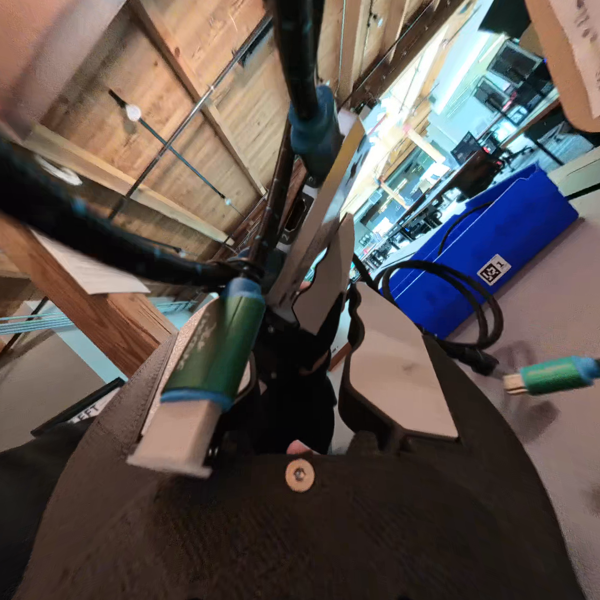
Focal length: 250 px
Between the blue bin at pixel (479, 245) and the blue-collared plug at pixel (312, 139), the greater distance from the camera belongs to the blue bin.
The distance from the camera to the empty port at pixel (295, 217) is 5.5 inches.
Looking through the camera, the spot at (177, 208) is about 138.6 inches away.
As the crow flies, the blue-collared plug at pixel (312, 139) to the switch at pixel (323, 202) is 1.2 inches.
The green plug at pixel (215, 349) appears at a camera distance of 2.7 inches.
Taking depth into account, the empty port at pixel (295, 217) and the blue bin at pixel (479, 245) are 14.3 inches apart.
In camera coordinates, the switch at pixel (323, 202) has a depth of 4.7 inches.
